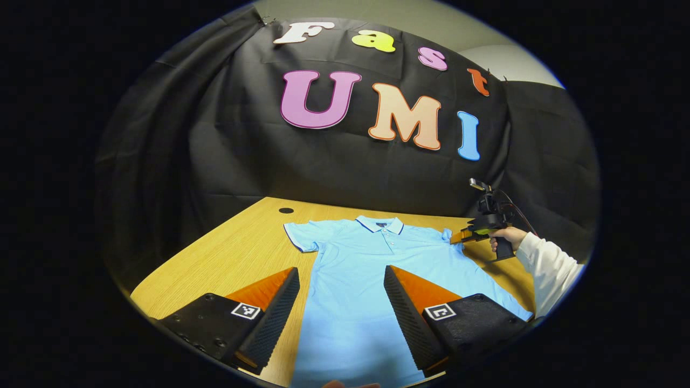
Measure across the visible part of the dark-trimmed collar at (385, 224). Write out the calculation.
True span ~ 14.7 cm
Edge pixels: (360, 222), (403, 226)
Span in pixels = sqrt((403 - 360)**2 + (226 - 222)**2) = 43 px
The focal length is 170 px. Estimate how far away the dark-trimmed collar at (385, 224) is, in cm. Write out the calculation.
Distance = focal length * true span / span in pixels = 170 * 14.7 / 43 = 58.1 cm
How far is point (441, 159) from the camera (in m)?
0.667
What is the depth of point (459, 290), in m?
0.240
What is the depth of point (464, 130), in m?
0.628
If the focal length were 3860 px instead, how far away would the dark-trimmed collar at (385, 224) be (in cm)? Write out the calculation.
Distance = focal length * true span / span in pixels = 3860 * 14.7 / 43 = 1319.6 cm
